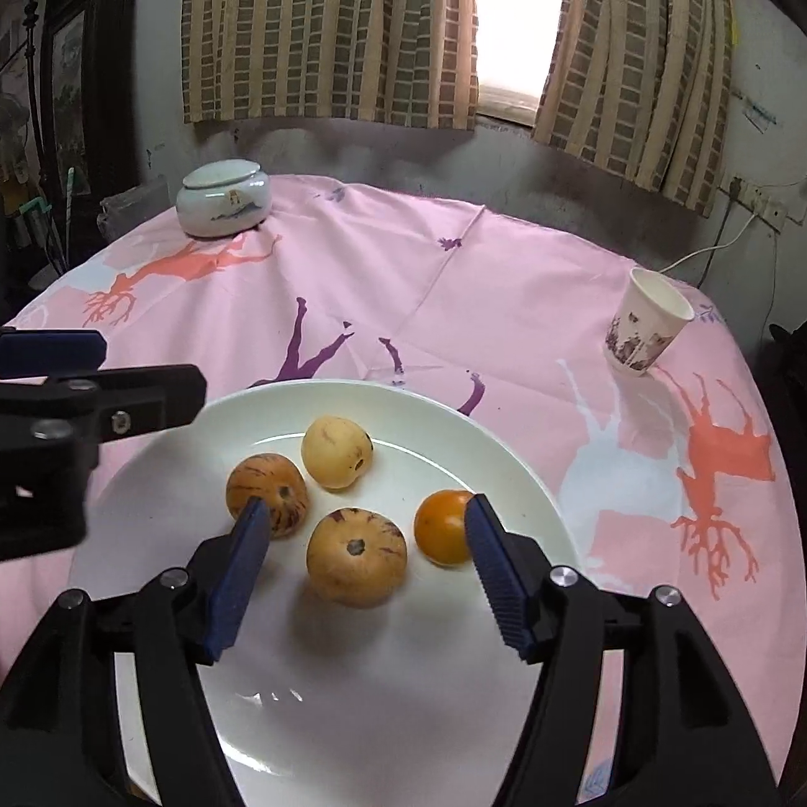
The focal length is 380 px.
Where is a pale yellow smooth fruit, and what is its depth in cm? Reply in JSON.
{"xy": [336, 451], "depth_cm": 19.2}
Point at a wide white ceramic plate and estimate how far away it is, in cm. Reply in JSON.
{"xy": [499, 447], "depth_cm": 20.1}
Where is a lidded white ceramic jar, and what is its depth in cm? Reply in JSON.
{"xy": [223, 198], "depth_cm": 40.1}
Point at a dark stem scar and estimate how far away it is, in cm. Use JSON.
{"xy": [356, 546], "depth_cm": 15.8}
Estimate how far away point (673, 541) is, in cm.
18.4
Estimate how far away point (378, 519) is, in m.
0.168
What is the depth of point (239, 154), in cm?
102.4
